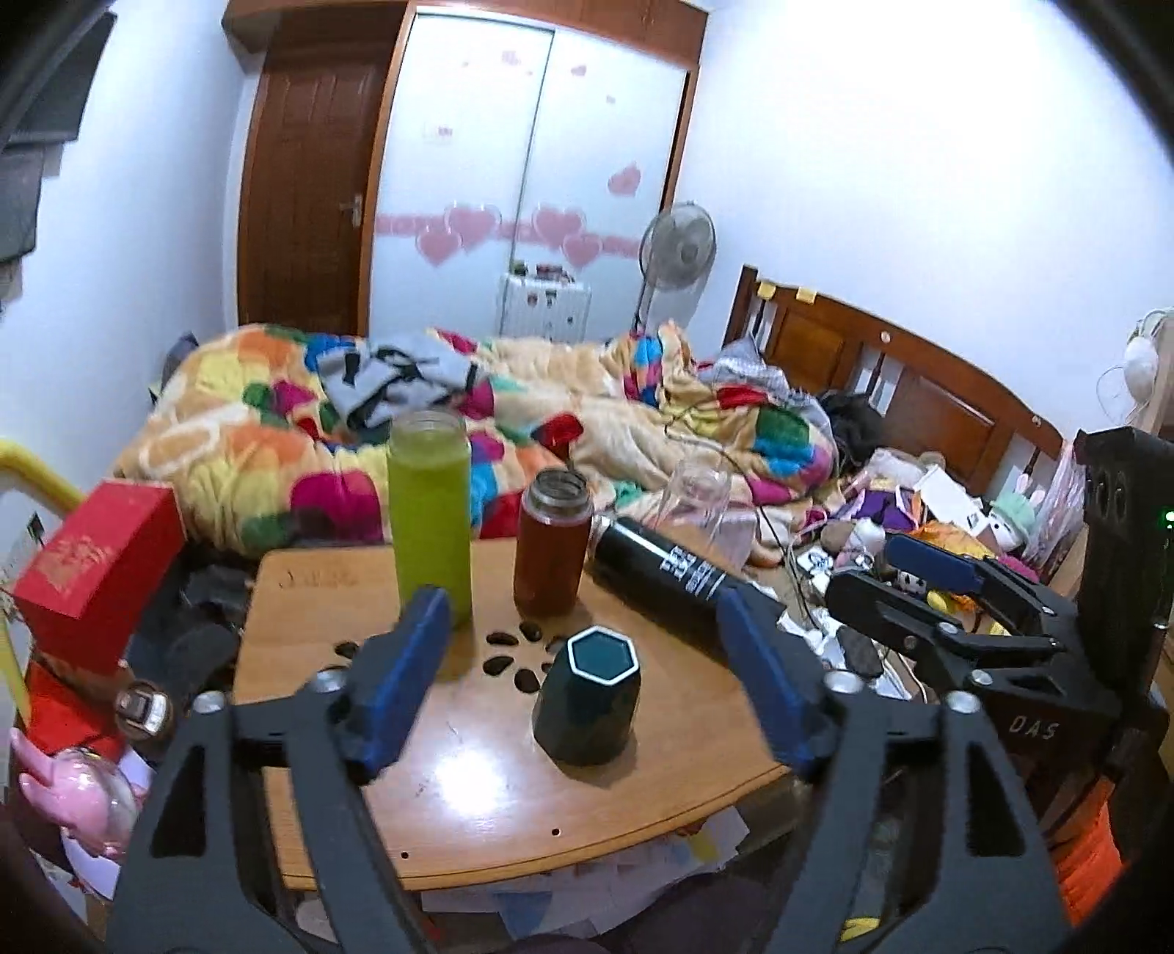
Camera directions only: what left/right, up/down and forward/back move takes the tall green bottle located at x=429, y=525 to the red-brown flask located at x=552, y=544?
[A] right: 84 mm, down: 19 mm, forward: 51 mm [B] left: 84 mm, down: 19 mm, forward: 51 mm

A

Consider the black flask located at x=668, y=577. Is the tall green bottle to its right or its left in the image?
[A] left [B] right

A

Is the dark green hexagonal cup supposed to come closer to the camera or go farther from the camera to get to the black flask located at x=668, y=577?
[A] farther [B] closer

A

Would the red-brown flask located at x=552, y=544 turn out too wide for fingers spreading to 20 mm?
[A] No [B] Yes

B

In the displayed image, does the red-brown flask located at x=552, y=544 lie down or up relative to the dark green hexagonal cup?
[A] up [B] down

A

